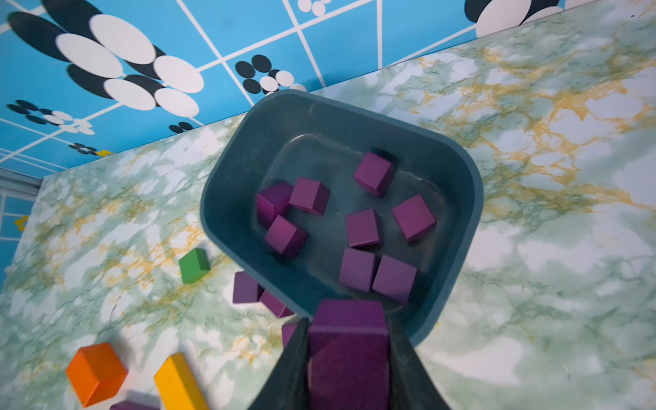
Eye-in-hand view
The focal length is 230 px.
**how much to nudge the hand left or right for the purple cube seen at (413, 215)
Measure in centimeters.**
right by 6.3 centimeters

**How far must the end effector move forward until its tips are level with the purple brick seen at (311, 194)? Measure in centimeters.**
15.4 centimeters

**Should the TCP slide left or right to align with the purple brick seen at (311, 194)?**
left

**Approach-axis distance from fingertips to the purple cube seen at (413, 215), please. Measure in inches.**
4.5 inches

